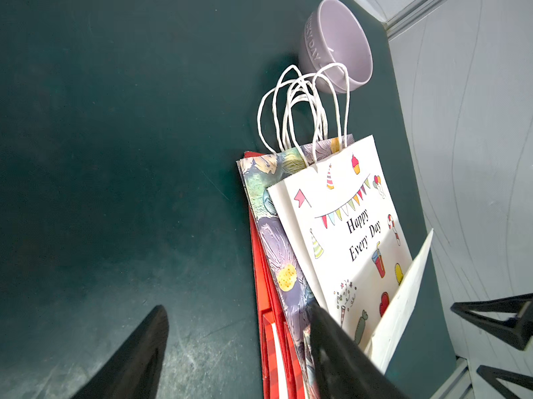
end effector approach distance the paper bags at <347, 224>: 6 inches
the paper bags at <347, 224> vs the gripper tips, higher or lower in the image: higher
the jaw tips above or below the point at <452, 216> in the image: below
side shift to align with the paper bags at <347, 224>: right 5 inches
